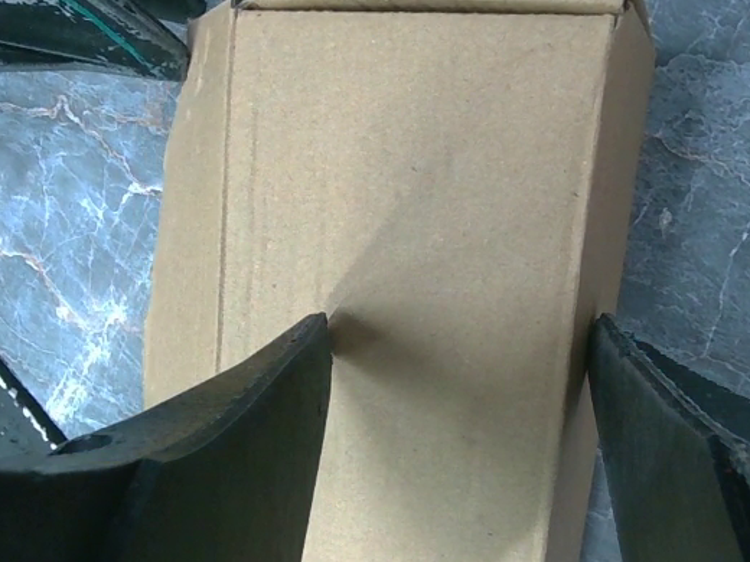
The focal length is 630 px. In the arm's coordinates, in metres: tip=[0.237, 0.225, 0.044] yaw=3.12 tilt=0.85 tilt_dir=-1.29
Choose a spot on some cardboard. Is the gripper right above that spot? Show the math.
Cardboard: pixel (408, 130)
Going straight down, the gripper lands at: (460, 325)
Error right in the image ≈ -0.008 m
Error up in the image ≈ 0.046 m
Image right, in the arm's axes = (cos(yaw), sin(yaw)) = (cos(3.12), sin(3.12)) = (-1.000, 0.022)
Image up, in the arm's axes = (-sin(yaw), cos(yaw)) = (-0.022, -1.000)
Move = error right × image right + error up × image up = -0.008 × (-1.000, 0.022) + 0.046 × (-0.022, -1.000) = (0.007, -0.046) m
New position = tip + move = (0.237, 0.225) + (0.007, -0.046) = (0.244, 0.179) m
Length of the move = √(0.007² + (-0.046)²) = 0.047 m
Lined up (within 0.02 m)? 0.047 ≥ 0.02, so no
